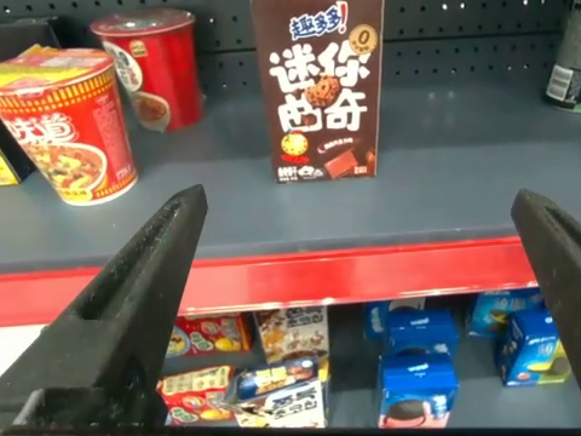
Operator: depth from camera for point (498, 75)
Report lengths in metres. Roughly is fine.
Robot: 0.50 meters.
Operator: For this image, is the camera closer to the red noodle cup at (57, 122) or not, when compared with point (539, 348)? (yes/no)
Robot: Yes.
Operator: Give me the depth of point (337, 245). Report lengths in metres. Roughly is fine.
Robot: 0.29 meters.
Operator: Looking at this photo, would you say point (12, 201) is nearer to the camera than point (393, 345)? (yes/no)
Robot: Yes.
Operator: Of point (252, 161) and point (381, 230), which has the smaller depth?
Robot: Point (381, 230).
